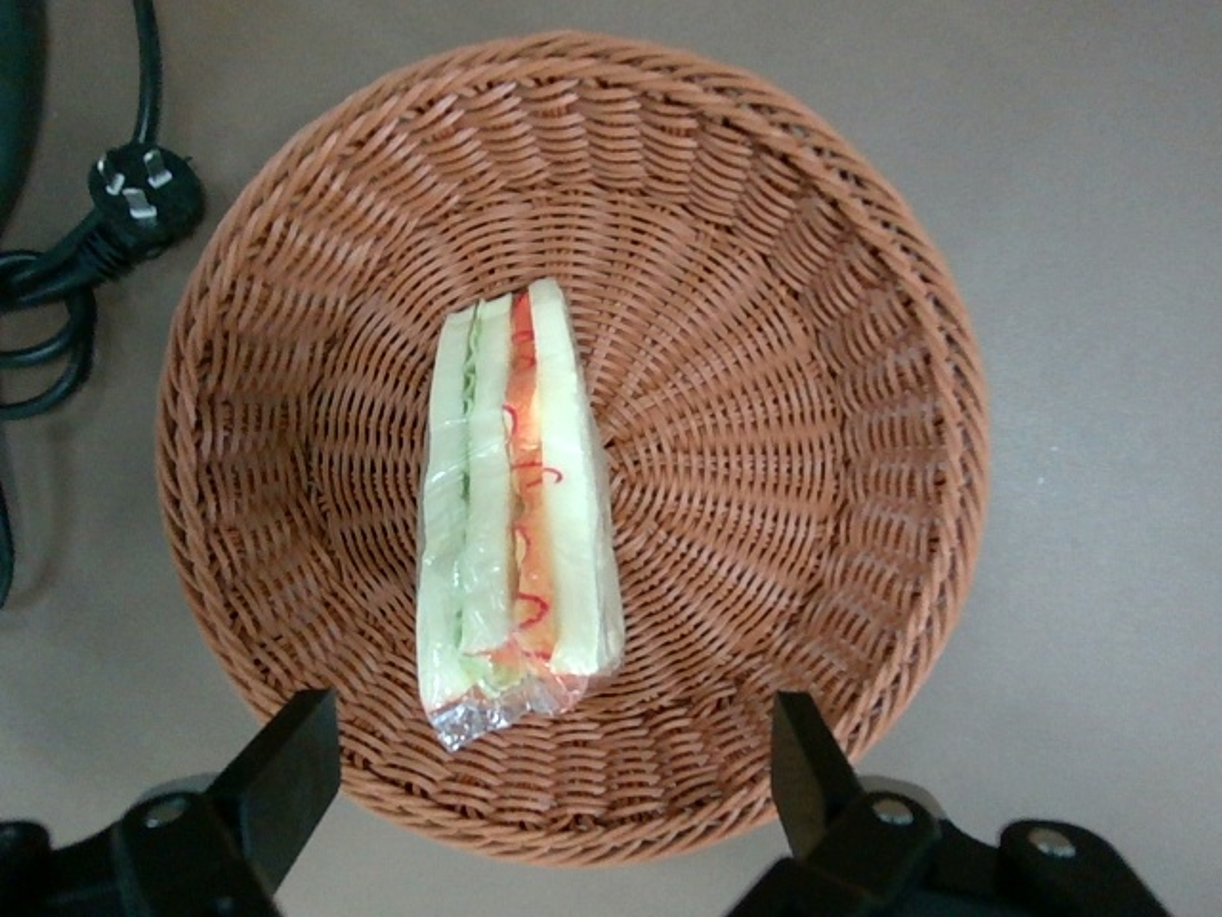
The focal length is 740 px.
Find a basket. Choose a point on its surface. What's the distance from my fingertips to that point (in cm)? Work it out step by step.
Where the fingertips would meet: pixel (561, 706), depth ≈ 16.3 cm
Basket: pixel (802, 249), depth ≈ 26.4 cm
Ahead = object depth − fingertip depth = 26.4 − 16.3 = 10.1 cm
Right of the fingertips ≈ 7.9 cm
Down from the fingertips ≈ -13.1 cm
Total distance = √(ahead² + right² + down²) = √(10.1² + 7.9² + (-13.1)²) = 18.3 cm
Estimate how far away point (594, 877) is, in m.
0.34
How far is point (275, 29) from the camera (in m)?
0.29
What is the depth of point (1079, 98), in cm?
28.3
